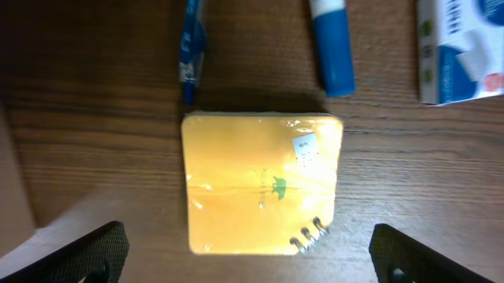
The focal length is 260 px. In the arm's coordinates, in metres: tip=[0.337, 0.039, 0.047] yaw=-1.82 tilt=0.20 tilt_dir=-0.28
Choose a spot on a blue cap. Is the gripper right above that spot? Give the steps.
Blue cap: at (331, 22)
Going straight down, the gripper lands at: (249, 188)
Gap right in the image ≈ 0.037 m
Gap up in the image ≈ 0.082 m
Image right, in the arm's axes = (cos(yaw), sin(yaw)) = (cos(-1.82), sin(-1.82)) = (-0.247, -0.969)
Image up, in the arm's axes = (-sin(yaw), cos(yaw)) = (0.969, -0.247)
Move = gap right × image right + gap up × image up = 0.037 × (-0.247, -0.969) + 0.082 × (0.969, -0.247) = (0.070, -0.056) m
Target = tip + move = (0.337, 0.039) + (0.070, -0.056) = (0.407, -0.017) m
Distance to move = √(0.070² + (-0.056)²) = 0.090 m
Lined up (within 0.02 m)? 0.090 ≥ 0.02, so no
